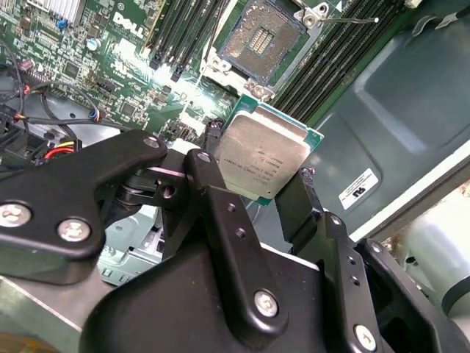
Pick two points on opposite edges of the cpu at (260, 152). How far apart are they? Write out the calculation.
Physical size: about 4.3 cm
Edges: (222, 132), (295, 172)
Size in pixels = sqrt((295 - 222)^2 + (172 - 132)^2) = 83 px
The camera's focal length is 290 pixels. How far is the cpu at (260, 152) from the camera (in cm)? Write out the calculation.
Distance = focal length * physical size / size in pixels = 290 * 4.3 / 83 = 15.0 cm
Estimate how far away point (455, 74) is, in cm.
17.6
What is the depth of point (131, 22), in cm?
24.1
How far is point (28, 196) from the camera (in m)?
0.062
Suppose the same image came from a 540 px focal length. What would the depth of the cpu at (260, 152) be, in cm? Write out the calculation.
Distance = focal length * physical size / size in pixels = 540 * 4.3 / 83 = 28.0 cm
